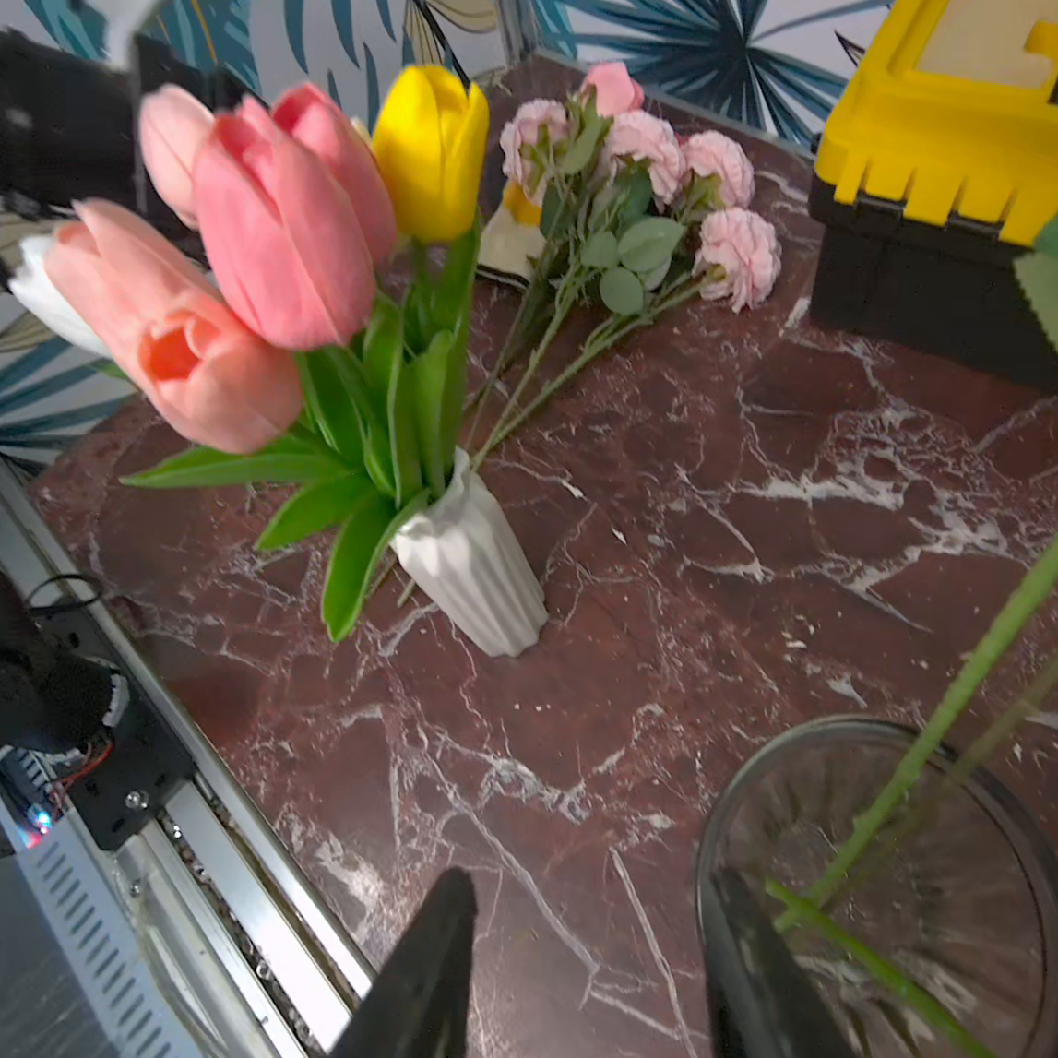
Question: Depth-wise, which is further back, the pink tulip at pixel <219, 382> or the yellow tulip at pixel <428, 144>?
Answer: Probably the yellow tulip.

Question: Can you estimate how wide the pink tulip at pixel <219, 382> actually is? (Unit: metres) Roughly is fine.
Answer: It measures about 0.03 m.

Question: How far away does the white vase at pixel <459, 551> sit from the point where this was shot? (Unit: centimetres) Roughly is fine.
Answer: Around 31 cm.

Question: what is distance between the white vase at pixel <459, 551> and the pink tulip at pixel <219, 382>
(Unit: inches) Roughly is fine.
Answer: approx 7 in

